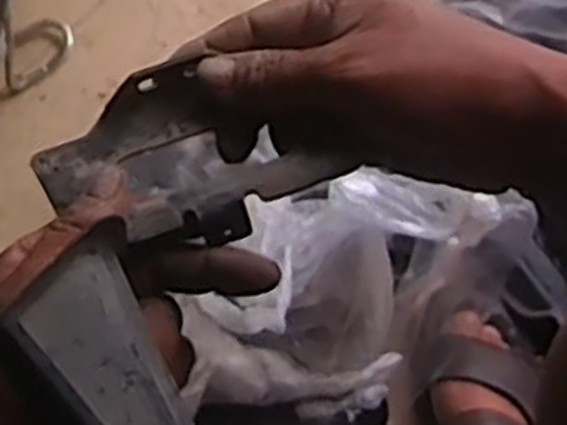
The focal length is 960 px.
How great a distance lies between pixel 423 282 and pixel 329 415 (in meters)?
0.155

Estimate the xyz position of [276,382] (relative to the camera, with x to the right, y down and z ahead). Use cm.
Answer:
(-0.8, 14.3, 82.7)

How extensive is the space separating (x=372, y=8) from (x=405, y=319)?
541mm

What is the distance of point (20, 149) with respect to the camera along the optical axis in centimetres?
94.3

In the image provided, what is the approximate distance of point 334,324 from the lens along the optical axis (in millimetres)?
833

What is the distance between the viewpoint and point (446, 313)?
0.886 meters

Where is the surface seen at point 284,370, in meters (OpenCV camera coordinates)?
(-0.002, 0.133, 0.830)

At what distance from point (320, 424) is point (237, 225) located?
488 millimetres

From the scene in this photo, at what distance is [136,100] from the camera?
1.335 feet

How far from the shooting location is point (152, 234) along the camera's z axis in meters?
0.372

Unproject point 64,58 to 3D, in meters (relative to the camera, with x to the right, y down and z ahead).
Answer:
(-0.231, -0.162, 0.984)

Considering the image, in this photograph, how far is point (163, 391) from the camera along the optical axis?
33.0 cm

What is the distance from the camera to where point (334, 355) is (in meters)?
0.835

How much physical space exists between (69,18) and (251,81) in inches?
26.34

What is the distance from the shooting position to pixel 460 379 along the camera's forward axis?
33.83 inches

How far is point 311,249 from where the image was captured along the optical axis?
75.5 centimetres
